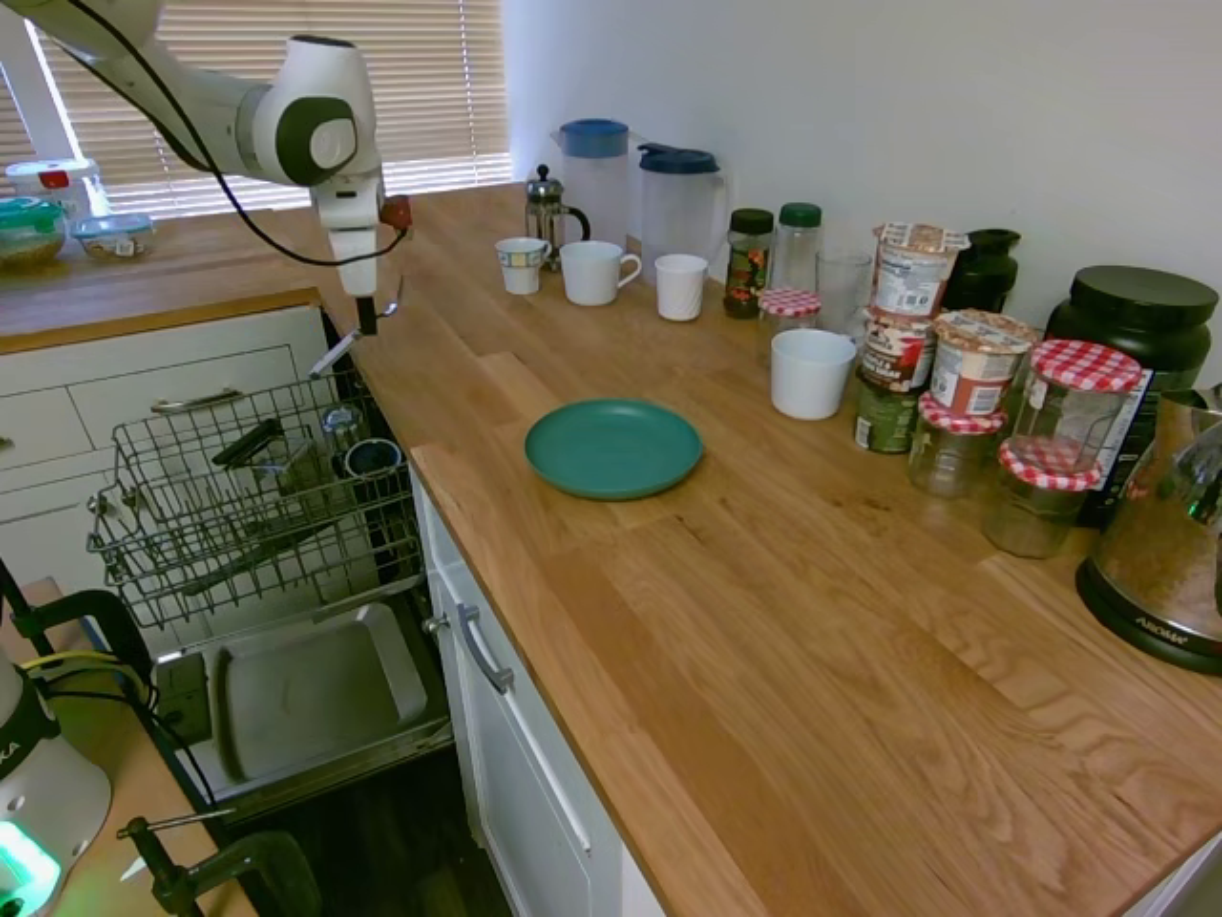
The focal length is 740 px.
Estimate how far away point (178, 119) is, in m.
0.74
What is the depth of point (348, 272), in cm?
84.8
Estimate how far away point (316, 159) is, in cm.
75.0
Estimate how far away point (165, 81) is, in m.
0.71
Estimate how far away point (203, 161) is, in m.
0.77
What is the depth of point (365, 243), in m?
0.84
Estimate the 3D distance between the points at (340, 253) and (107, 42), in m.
0.30
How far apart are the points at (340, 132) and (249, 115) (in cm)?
8.6
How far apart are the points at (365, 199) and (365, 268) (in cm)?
7.6
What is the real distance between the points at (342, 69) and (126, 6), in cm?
26.4
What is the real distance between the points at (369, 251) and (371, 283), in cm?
3.8
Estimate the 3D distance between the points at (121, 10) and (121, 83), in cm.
16.6
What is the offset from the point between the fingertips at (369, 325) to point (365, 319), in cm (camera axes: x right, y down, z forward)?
0.1, -0.4, -1.9
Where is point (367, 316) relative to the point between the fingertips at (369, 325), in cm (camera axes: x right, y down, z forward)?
0.5, -0.8, -2.3
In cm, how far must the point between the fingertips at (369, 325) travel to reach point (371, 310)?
3.4
